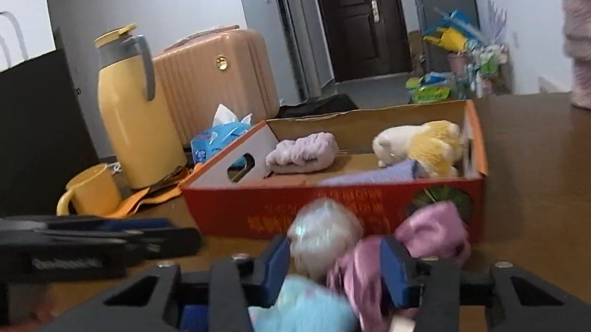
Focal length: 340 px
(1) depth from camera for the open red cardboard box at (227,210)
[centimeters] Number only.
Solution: 35.6
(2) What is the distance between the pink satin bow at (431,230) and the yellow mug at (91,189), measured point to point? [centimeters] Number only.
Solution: 55.0
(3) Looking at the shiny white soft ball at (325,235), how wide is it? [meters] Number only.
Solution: 0.066
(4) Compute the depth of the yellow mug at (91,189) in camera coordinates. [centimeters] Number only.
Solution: 48.1
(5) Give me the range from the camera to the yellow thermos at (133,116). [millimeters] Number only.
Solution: 545
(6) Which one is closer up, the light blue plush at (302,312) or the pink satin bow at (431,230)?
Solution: light blue plush
